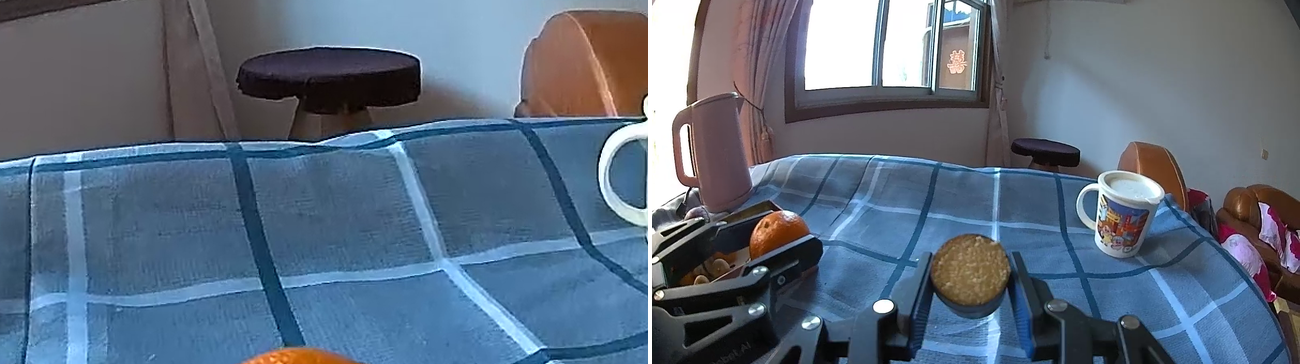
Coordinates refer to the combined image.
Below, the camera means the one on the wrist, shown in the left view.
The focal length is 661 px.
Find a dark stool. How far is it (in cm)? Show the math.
Pixel: (329, 79)
Opposite edges: (243, 93), (419, 93)
Apparent size = 419 - 243 = 176 px
True size ≈ 57.6 cm
Distance from the camera = focal length · true size / apparent size = 661 · 57.6 / 176 = 216.3 cm
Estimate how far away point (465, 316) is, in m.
0.329
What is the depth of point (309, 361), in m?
0.109
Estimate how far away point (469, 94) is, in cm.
246.8
